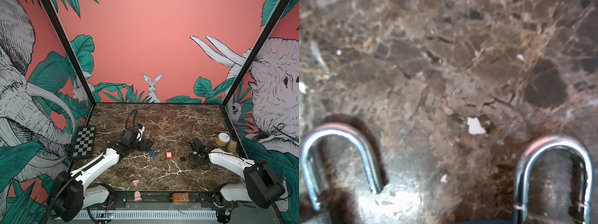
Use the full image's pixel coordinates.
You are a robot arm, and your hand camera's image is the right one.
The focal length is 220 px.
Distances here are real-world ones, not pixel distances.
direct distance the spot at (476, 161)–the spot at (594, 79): 54 millimetres.
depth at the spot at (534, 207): 86 millimetres.
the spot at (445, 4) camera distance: 81 millimetres.
